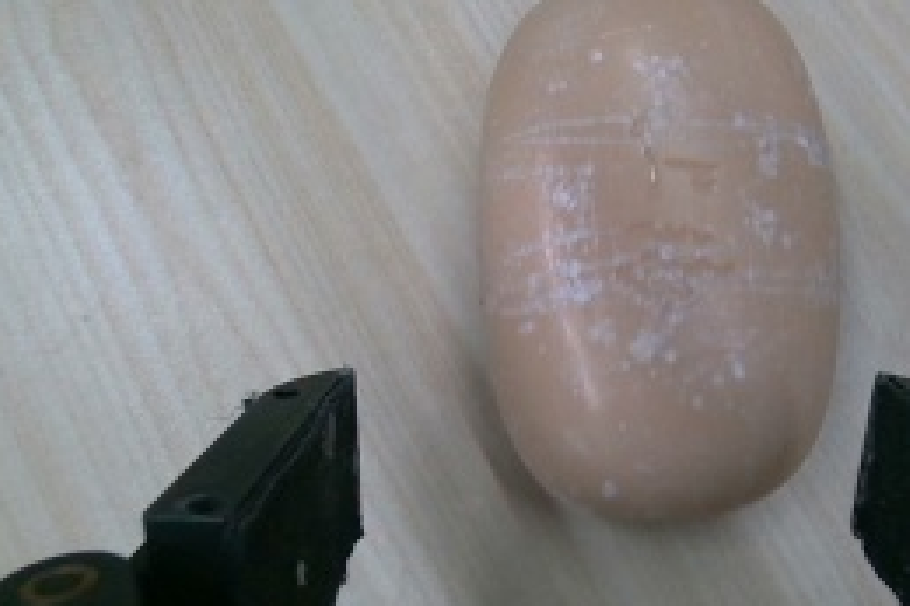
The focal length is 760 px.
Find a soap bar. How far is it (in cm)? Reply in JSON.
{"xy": [656, 183], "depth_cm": 11.5}
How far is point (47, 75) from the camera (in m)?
0.143
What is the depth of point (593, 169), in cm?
11.6
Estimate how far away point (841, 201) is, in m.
0.145
